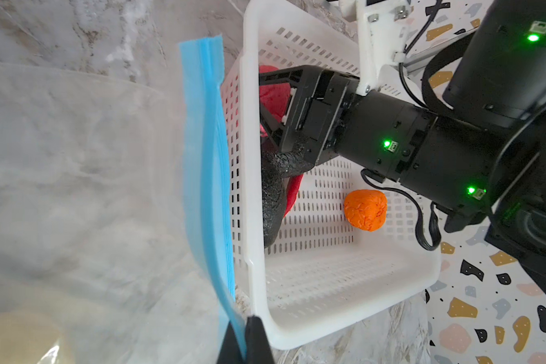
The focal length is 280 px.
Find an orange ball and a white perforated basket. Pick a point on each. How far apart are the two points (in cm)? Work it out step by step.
Orange ball: pixel (365, 202), depth: about 40.0 cm
White perforated basket: pixel (333, 272), depth: about 34.1 cm
Offset in the image plane: about 10.1 cm
Depth offset = 40.0 - 34.1 = 5.9 cm
Total distance = sqrt(offset in the image plane^2 + depth offset^2) = sqrt(10.1^2 + 5.9^2) = 11.7 cm
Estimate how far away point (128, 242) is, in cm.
24.0
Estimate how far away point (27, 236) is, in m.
0.199
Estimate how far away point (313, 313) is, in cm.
24.3
